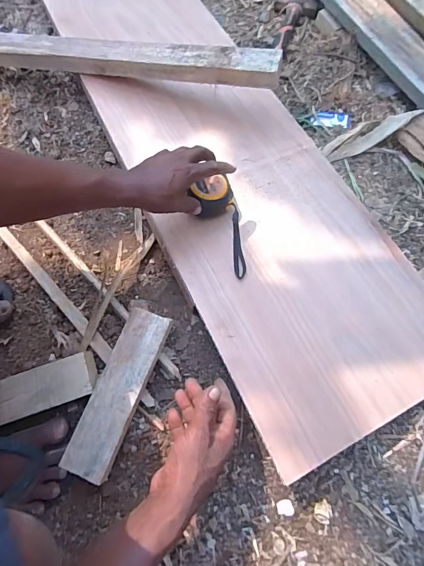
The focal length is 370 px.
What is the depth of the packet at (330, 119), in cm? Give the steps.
Opposite edges: (310, 119), (351, 120)
Actual size ≈ 8.2 cm
Apparent size = sqrt((351 - 310)^2 + (120 - 119)^2) = 41 px
Depth = focal length * actual size / apparent size = 370 * 8.2 / 41 = 74.0 cm
